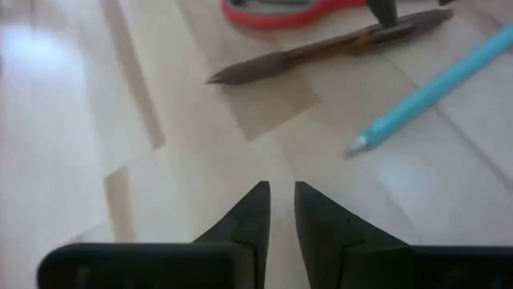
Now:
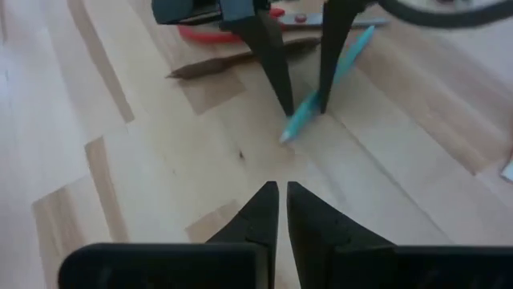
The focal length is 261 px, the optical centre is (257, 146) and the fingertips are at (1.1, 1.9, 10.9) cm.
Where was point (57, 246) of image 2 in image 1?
out of view
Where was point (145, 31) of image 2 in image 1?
[179, 16]
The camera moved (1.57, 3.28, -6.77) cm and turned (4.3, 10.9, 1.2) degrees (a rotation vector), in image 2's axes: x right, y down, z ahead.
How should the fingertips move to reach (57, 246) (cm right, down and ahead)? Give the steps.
Match in image 1: out of view, so can't triangulate
Depth by eye: about 16.9 cm
Right of the camera: about -13.2 cm
Down from the camera: about 6.6 cm
Offset = (right, down, depth) - fingertips = (-13.2, 6.6, 16.9) - (1.1, 1.9, 10.9) = (-14.3, 4.7, 6.0) cm
Would the fingertips close on that exact spot? no
